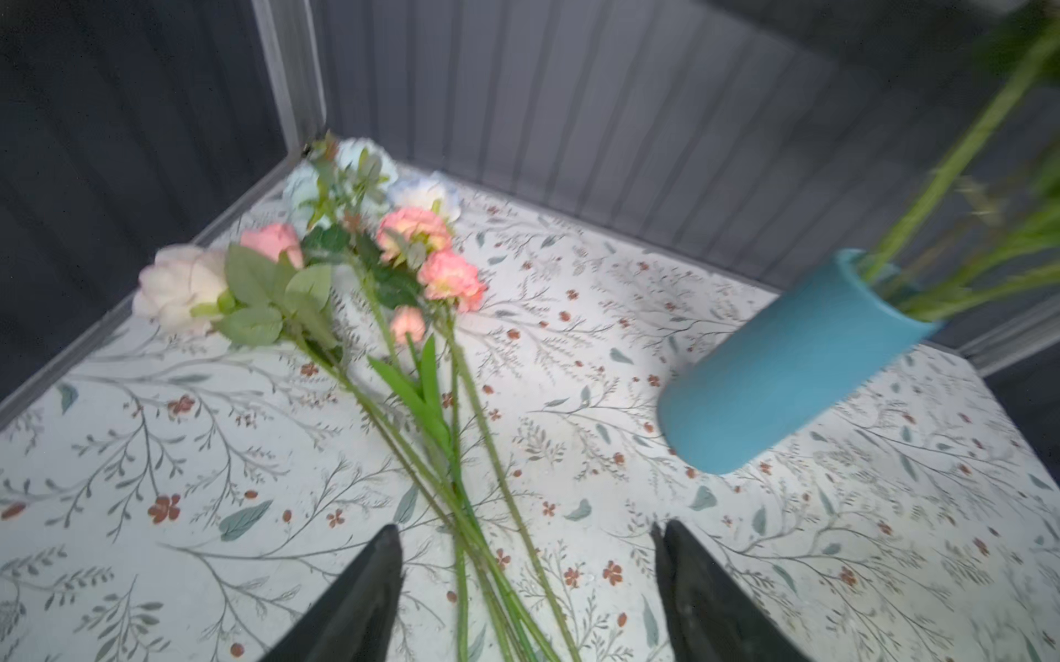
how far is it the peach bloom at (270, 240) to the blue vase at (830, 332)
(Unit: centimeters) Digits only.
46.6
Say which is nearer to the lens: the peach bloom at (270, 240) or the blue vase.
blue vase
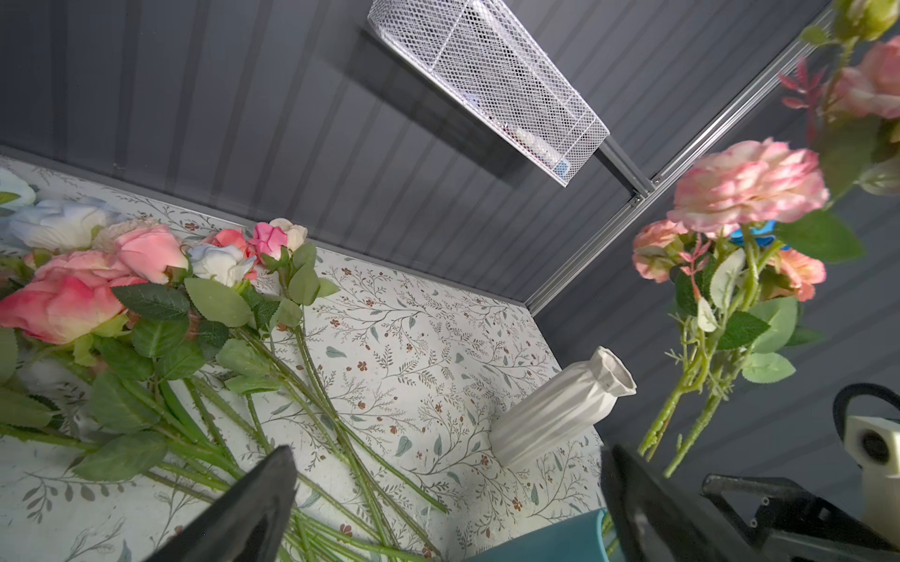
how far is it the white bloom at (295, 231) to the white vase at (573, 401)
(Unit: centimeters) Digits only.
48.9
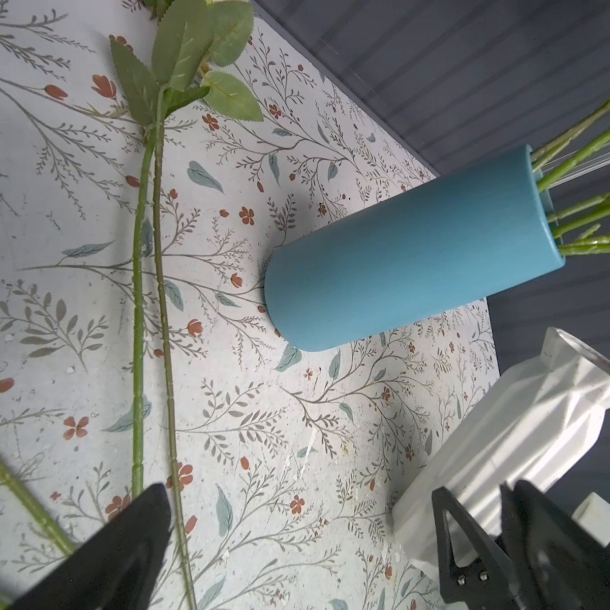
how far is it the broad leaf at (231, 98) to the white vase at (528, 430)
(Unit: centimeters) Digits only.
35.0
